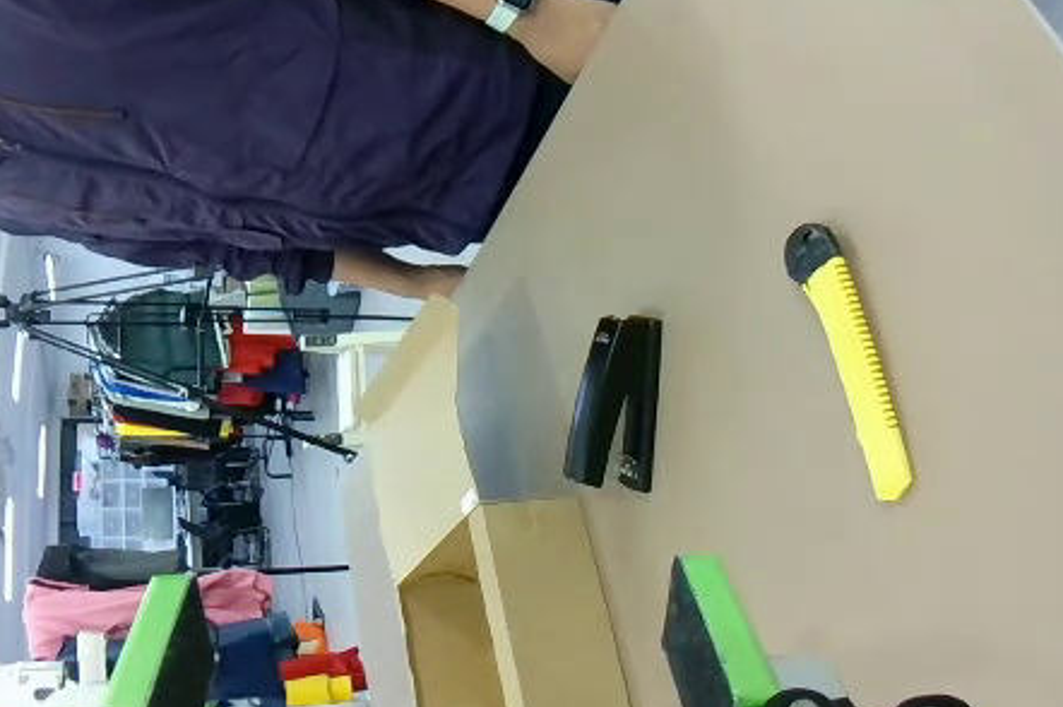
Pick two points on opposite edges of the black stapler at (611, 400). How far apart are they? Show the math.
Physical size ≈ 5.3 cm
Endpoints: (578, 397), (655, 405)
Size in pixels = sqrt((655 - 578)^2 + (405 - 397)^2) = 77 px
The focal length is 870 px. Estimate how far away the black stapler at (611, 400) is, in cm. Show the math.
Depth = focal length * physical size / size in pixels = 870 * 5.3 / 77 = 59.9 cm
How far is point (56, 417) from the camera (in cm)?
559.1
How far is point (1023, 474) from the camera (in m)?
0.302
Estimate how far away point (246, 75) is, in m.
0.733
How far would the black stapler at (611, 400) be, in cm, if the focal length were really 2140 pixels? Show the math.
Depth = focal length * physical size / size in pixels = 2140 * 5.3 / 77 = 147.3 cm
